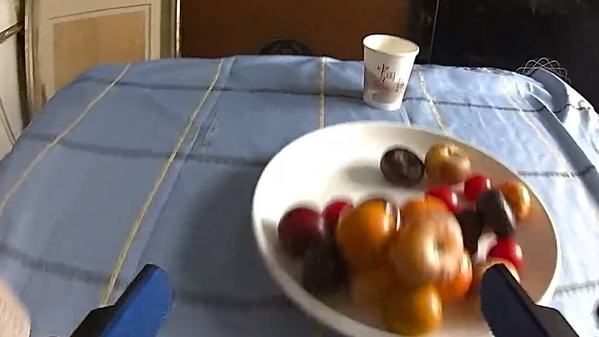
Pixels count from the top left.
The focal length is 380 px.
**is the paper cup at (x=389, y=55) over 0.076 m wide**
No.

**Could you check which is nearer to the camera, the white bowl or the paper cup at (x=389, y=55)?**
The white bowl.

